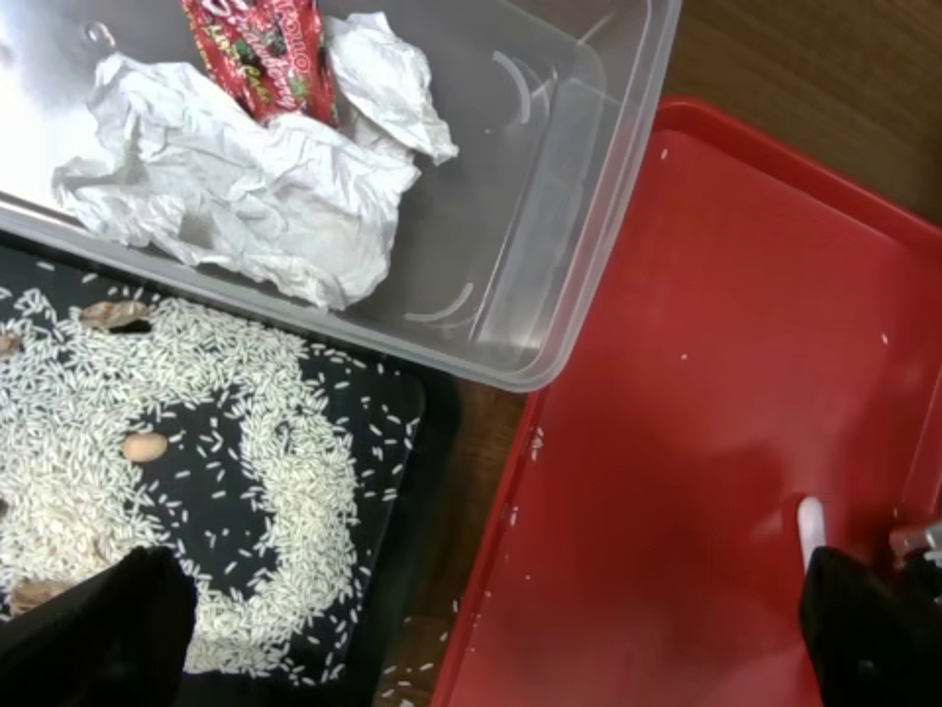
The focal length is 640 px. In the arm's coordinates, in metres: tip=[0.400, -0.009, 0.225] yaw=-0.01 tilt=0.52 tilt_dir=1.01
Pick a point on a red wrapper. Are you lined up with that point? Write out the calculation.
Red wrapper: at (258, 36)
Spot straight below the gripper: (362, 414)
Gap right in the picture ~ -0.048 m
Gap up in the picture ~ 0.166 m
Picture right, in the arm's axes = (cos(yaw), sin(yaw)) = (cos(-0.01), sin(-0.01)) = (1.000, -0.010)
Picture up, in the arm's axes = (-sin(yaw), cos(yaw)) = (0.010, 1.000)
Move = gap right * picture right + gap up * picture up = -0.048 * (1.000, -0.010) + 0.166 * (0.010, 1.000) = (-0.046, 0.166) m
Target = tip + move = (0.400, -0.009) + (-0.046, 0.166) = (0.354, 0.157) m
Length of the move = sqrt((-0.046)**2 + 0.166**2) = 0.172 m
Lined up (within 0.02 m)? 0.172 >= 0.02, so no
